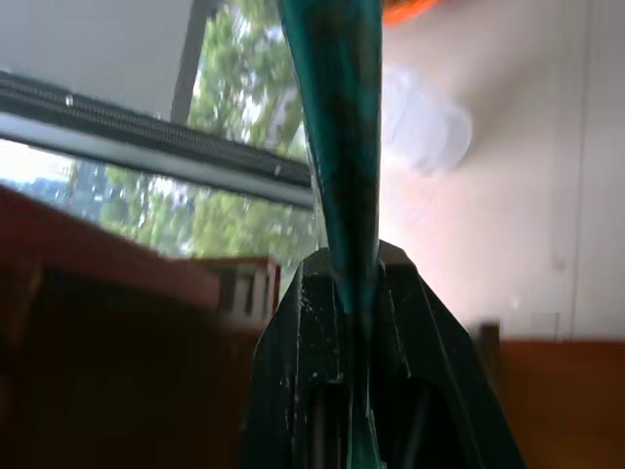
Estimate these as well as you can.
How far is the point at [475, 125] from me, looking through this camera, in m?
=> 0.400 meters
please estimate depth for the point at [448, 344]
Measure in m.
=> 0.061 meters
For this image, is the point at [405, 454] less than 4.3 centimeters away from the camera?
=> Nope
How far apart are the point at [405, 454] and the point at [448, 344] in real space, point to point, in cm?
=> 1.9 centimeters
